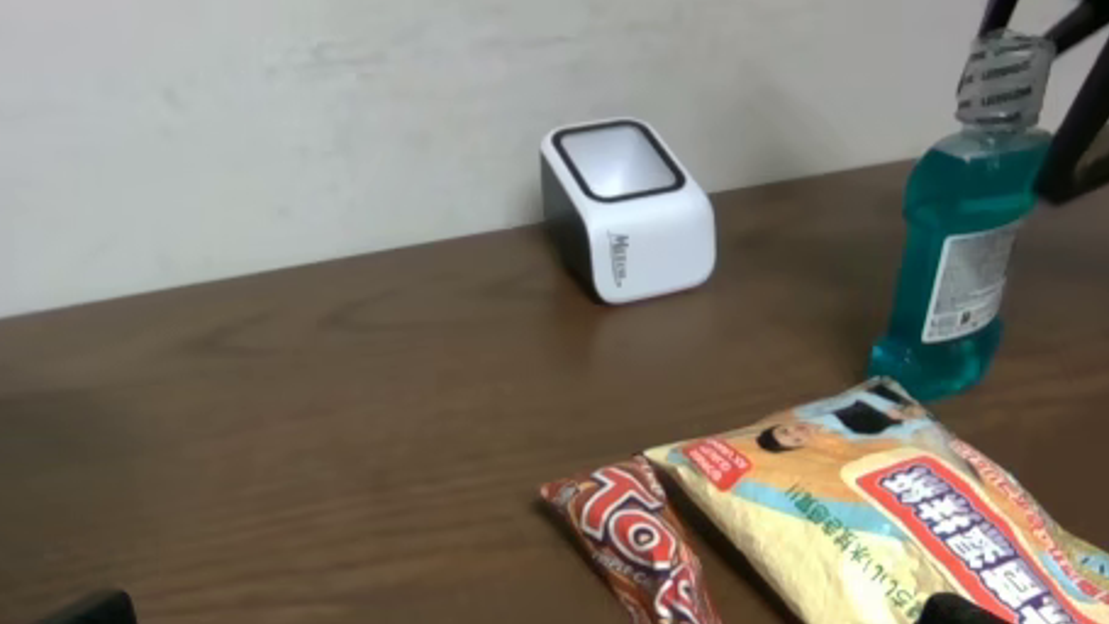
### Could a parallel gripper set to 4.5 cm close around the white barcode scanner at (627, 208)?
No

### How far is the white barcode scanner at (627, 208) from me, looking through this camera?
It's about 0.496 m away.

